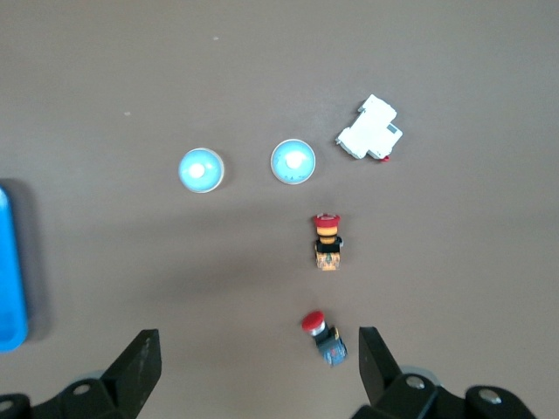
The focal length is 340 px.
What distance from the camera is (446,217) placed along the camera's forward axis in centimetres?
49.9

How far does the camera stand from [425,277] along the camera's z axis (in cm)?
51.3

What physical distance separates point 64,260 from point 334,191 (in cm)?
43.2

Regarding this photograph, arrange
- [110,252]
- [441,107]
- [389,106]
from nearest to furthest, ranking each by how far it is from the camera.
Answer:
1. [389,106]
2. [441,107]
3. [110,252]

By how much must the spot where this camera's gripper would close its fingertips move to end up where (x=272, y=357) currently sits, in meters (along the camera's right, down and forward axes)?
(-0.004, 0.175, 0.375)

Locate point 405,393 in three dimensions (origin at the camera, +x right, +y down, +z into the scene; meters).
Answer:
(0.037, 0.054, 0.099)

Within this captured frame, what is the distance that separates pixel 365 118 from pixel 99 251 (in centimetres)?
44.2

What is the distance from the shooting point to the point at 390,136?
1.485 ft

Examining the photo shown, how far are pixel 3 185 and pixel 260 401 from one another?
1.722 feet

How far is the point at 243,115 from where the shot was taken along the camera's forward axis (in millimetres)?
486

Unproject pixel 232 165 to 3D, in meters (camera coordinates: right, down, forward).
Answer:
(-0.072, -0.067, 0.497)

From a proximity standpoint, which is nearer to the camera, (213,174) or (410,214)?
(213,174)

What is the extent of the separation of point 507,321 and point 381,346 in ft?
1.696

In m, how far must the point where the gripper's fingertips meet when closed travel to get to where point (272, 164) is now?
0.343

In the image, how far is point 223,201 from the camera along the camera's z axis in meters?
0.505

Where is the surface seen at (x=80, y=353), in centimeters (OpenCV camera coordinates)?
(-32.8, 23.4, 54.6)

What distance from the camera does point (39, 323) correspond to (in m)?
0.540

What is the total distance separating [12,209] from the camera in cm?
51.4

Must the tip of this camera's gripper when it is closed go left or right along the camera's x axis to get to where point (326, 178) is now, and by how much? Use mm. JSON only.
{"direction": "right", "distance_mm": 76}

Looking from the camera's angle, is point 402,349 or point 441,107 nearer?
point 441,107

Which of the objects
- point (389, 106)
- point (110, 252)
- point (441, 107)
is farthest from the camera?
point (110, 252)

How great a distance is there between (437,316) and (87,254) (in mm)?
551

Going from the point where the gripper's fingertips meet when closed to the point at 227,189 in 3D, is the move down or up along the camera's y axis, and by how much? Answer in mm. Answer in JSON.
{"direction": "up", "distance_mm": 91}

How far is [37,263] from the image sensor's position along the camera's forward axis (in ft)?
1.724

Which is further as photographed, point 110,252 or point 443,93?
point 110,252

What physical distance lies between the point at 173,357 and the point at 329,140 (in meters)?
0.421

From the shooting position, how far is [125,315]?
1.754ft
